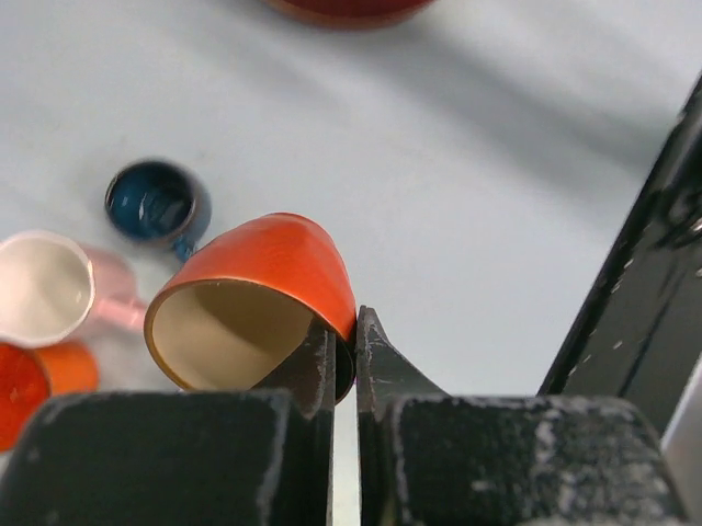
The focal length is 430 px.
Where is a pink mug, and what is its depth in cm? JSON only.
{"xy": [67, 287], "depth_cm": 41.4}
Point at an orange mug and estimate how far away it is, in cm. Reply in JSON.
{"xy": [242, 301], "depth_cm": 15.9}
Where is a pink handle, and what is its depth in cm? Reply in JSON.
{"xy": [127, 315], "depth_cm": 32.7}
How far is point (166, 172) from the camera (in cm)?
39.5
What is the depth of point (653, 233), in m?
0.472
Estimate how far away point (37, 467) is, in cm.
3.2
